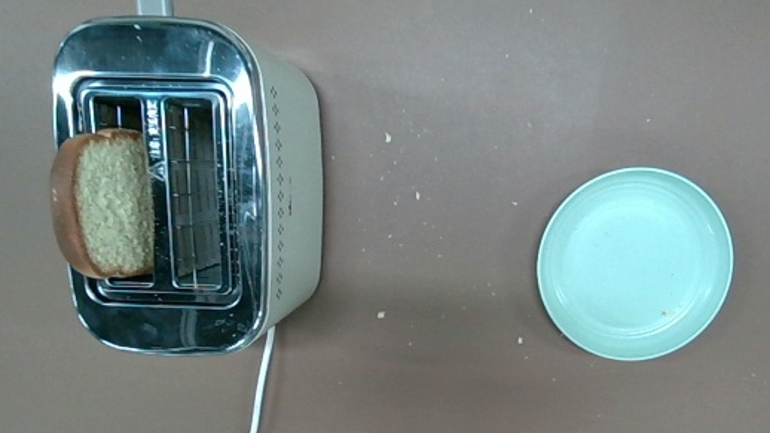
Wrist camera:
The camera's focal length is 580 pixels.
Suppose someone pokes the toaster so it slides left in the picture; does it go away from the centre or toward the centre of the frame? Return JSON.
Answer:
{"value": "away from the centre"}
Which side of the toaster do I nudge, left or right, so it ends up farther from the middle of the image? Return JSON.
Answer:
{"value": "right"}
